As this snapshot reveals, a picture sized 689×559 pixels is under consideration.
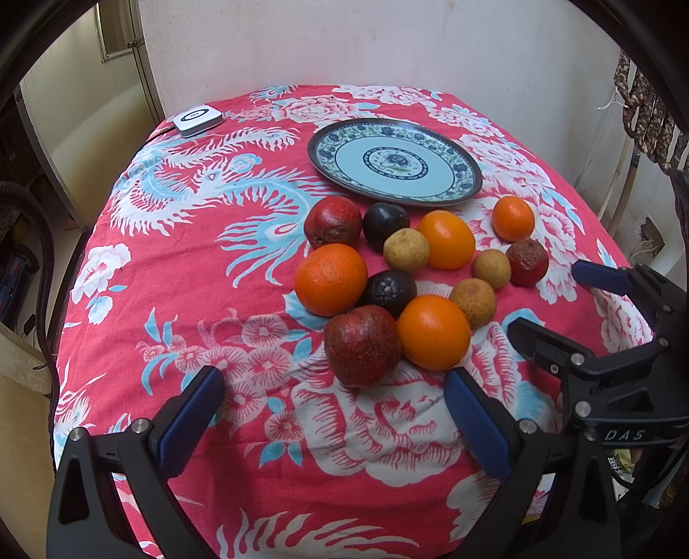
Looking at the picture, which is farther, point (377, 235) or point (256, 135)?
point (256, 135)

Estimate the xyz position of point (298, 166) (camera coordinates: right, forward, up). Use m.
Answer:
(-0.028, 0.200, 0.107)

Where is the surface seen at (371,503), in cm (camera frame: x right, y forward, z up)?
(1.6, 8.2, -8.5)

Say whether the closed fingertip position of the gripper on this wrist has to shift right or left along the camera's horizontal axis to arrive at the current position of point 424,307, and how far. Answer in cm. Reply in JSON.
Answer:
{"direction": "right", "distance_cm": 3.7}

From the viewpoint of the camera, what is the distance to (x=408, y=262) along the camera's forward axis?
12.1 cm

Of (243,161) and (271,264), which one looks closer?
(271,264)

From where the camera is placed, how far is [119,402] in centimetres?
9.8

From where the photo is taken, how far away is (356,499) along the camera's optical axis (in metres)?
0.08

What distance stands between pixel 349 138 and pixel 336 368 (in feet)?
0.71

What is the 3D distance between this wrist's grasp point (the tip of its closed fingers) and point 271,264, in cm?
6.4

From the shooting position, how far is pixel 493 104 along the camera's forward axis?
40.4 cm

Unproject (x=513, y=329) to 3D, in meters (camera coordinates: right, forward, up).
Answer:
(0.096, 0.116, -0.019)

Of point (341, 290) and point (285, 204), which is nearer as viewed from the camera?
point (341, 290)

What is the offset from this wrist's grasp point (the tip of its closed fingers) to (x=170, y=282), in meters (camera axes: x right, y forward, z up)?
(-0.098, 0.008, 0.042)

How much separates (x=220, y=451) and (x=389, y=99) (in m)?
0.46

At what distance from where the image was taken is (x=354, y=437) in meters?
0.10

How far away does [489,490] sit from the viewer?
0.08m

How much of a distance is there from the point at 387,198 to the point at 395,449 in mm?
139

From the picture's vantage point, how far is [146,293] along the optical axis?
0.443 feet

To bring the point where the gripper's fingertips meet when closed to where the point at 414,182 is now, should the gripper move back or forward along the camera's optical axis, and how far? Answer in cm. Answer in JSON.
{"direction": "forward", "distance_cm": 5.5}

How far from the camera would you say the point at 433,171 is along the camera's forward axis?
7.72 inches

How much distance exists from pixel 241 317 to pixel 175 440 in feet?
0.23

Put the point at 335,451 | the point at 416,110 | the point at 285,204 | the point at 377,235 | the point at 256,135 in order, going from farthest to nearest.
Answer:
1. the point at 416,110
2. the point at 256,135
3. the point at 285,204
4. the point at 377,235
5. the point at 335,451

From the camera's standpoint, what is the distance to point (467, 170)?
0.19 m

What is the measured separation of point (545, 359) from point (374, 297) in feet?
0.29

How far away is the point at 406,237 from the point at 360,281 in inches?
1.29

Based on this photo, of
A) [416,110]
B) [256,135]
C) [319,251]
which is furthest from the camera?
[416,110]
